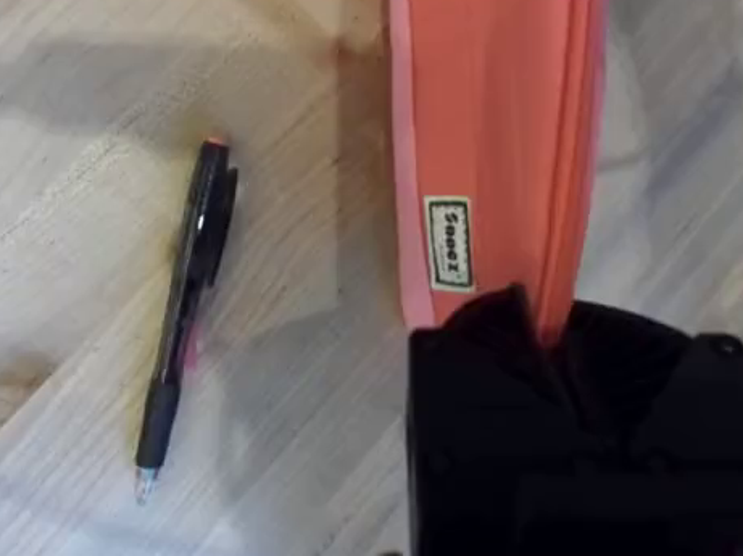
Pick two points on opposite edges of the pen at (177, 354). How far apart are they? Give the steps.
True size ~ 14.2 cm
Endpoints: (148, 492), (223, 144)
Size in the image = sqrt((223 - 148)**2 + (492 - 144)**2) = 356 px
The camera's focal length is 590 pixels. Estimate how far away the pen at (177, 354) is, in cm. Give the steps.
Depth = focal length * true size / size in the image = 590 * 14.2 / 356 = 23.5 cm
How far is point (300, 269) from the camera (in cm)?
24.7
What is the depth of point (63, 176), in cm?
21.2
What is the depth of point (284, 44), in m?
0.233
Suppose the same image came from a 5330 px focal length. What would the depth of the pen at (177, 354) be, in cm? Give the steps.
Depth = focal length * true size / size in the image = 5330 * 14.2 / 356 = 212.6 cm
